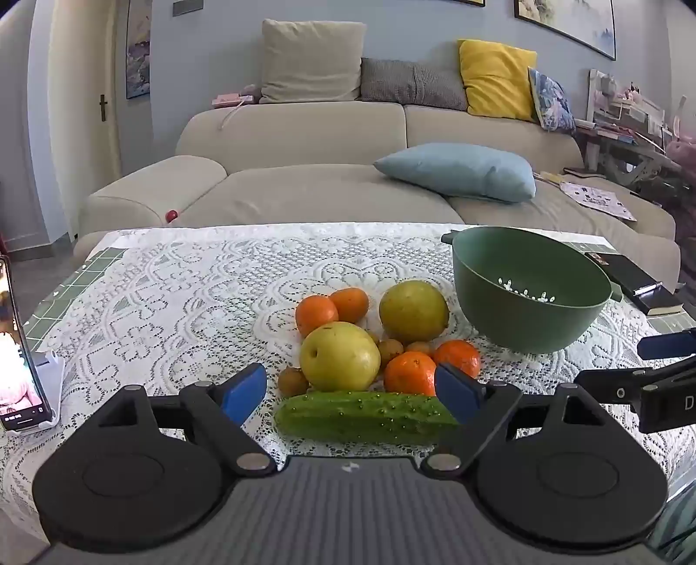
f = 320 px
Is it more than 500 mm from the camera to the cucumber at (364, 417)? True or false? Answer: false
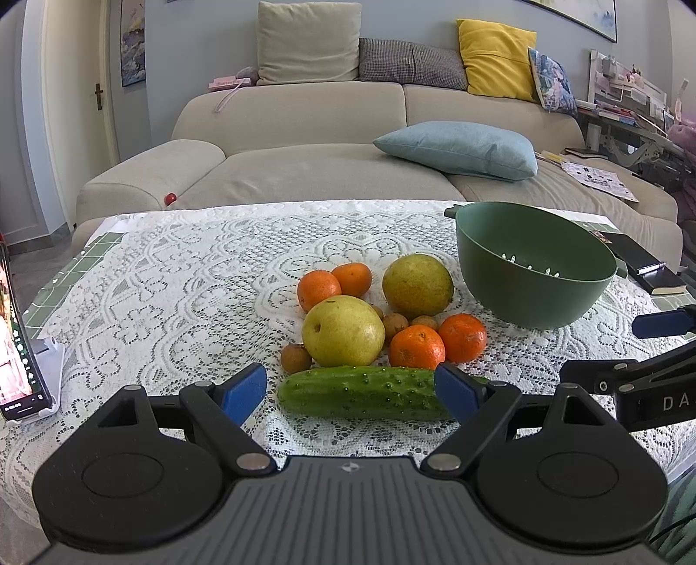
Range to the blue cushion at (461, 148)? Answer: approx. 755 mm
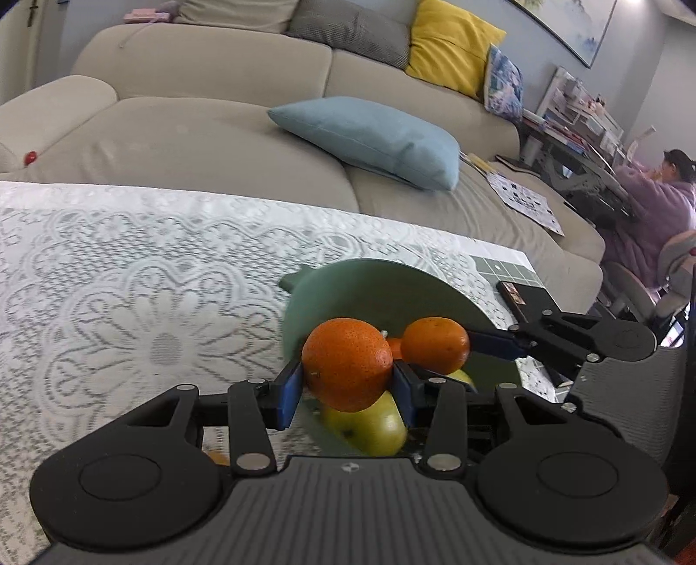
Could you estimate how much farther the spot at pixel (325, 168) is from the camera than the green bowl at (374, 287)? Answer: approx. 344 mm
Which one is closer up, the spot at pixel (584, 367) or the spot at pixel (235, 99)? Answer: the spot at pixel (584, 367)
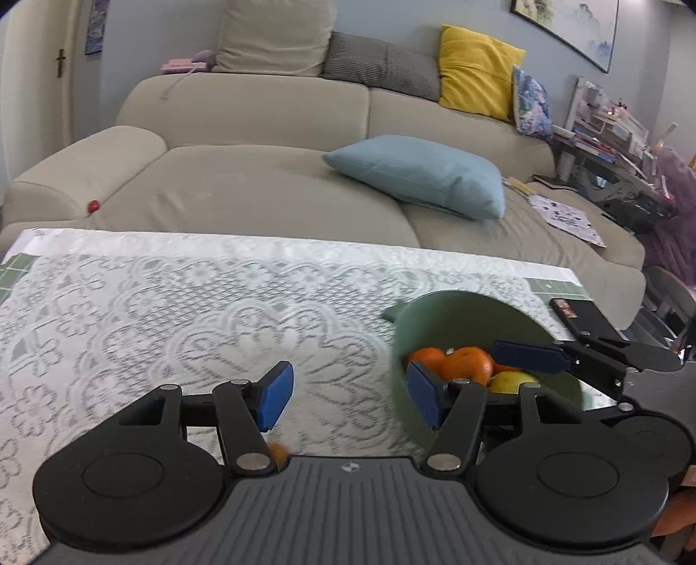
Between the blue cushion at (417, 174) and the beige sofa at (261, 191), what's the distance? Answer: approx. 352 mm
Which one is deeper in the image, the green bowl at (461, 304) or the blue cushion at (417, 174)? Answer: the blue cushion
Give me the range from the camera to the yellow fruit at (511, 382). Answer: approx. 269 mm
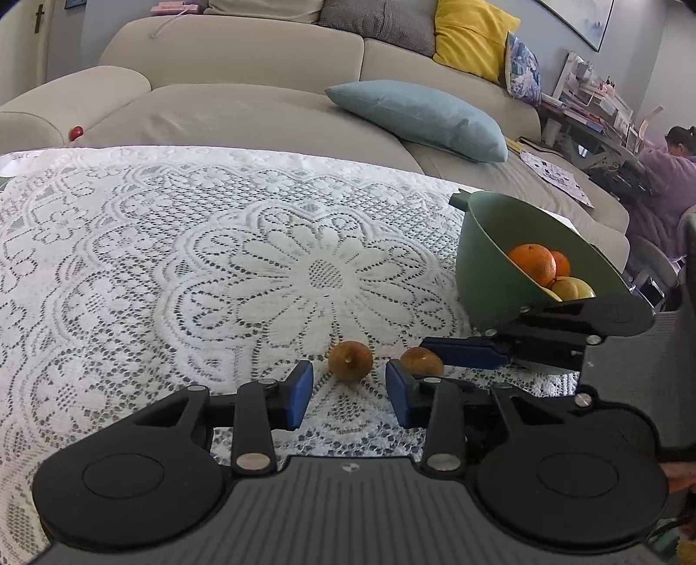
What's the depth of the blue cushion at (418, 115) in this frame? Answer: approx. 649 mm
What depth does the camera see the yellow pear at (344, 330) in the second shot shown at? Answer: approx. 233 mm
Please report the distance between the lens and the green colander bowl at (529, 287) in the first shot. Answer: approx. 404 mm
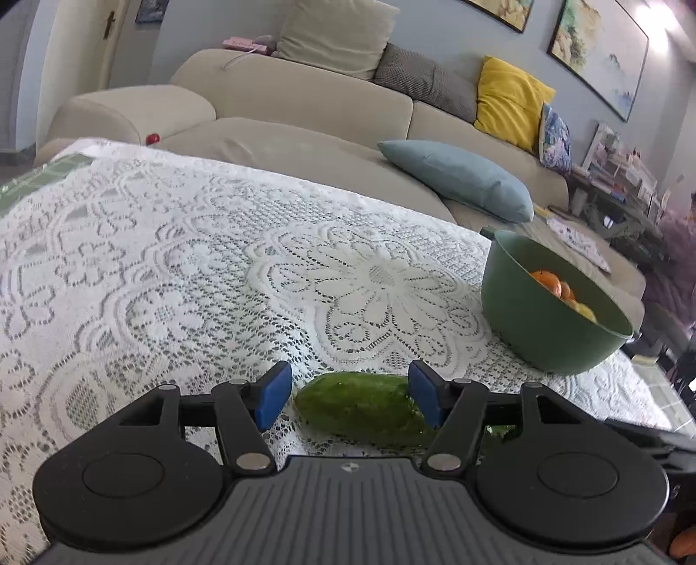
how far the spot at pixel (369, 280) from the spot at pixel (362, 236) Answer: approx. 102 mm
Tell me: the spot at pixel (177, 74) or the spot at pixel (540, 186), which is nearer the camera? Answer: the spot at pixel (177, 74)
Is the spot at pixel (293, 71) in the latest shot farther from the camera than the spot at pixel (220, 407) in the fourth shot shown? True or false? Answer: true
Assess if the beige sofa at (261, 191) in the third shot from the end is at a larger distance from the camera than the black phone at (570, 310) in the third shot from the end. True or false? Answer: true
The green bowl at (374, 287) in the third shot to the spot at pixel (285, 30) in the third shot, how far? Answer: approx. 1160 mm
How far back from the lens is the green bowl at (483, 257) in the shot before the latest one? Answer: approx. 210 mm
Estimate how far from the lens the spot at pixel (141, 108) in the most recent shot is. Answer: approx. 586 mm
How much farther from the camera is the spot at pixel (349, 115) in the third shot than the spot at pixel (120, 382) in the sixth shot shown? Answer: 511 mm
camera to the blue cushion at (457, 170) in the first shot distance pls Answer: approx. 784 mm
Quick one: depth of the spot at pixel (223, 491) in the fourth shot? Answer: approx. 50 mm
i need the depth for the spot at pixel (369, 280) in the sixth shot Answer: approx. 315 mm
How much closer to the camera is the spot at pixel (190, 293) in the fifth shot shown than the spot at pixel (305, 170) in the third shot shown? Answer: 390 mm
